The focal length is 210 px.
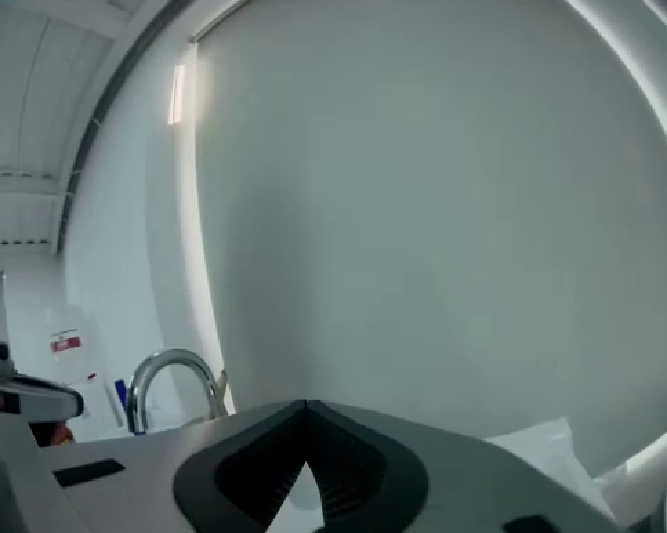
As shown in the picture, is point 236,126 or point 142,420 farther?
point 236,126

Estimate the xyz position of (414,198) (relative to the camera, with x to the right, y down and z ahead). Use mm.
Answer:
(145, -123, 362)

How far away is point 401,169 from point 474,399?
44.5 centimetres

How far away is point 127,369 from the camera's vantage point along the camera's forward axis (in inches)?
19.30

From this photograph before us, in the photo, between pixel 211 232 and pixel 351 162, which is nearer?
pixel 351 162

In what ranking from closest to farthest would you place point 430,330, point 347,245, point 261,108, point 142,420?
point 142,420, point 430,330, point 347,245, point 261,108

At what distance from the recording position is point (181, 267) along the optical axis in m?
0.499

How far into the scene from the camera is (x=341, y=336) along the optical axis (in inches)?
15.42

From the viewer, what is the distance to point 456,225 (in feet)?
1.105

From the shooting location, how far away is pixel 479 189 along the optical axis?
1.067 feet

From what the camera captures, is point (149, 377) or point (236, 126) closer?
point (149, 377)

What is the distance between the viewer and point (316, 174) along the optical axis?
42.5 centimetres

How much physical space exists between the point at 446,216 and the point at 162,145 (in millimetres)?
798

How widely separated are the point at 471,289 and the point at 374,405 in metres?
0.283

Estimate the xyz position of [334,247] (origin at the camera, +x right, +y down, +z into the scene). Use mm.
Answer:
(3, -36, 405)

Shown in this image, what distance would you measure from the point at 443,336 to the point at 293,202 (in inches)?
15.52

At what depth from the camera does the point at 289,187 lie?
0.445m

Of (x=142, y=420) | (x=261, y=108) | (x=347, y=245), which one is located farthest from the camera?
(x=261, y=108)

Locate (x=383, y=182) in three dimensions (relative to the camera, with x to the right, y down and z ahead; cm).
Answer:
(9.3, -15.6, 38.0)

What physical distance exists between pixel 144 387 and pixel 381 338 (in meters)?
0.368

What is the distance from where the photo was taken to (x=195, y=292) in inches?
20.45

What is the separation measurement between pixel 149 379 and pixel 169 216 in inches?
19.78

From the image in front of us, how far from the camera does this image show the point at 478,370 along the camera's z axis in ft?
1.004
